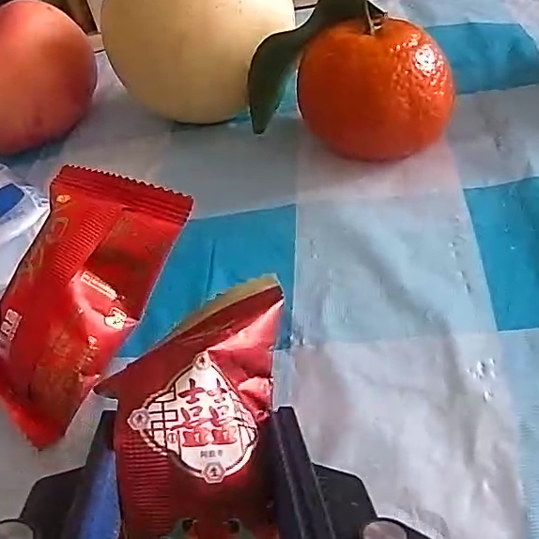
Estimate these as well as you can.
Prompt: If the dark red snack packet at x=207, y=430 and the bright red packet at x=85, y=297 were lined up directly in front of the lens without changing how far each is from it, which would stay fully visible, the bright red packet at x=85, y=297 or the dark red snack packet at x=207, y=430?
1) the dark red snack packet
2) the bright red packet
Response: 1

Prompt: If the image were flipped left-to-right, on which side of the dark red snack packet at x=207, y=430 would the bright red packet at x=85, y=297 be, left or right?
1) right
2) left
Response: 1

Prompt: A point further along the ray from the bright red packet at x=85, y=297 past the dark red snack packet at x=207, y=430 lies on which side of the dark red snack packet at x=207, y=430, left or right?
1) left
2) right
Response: 2

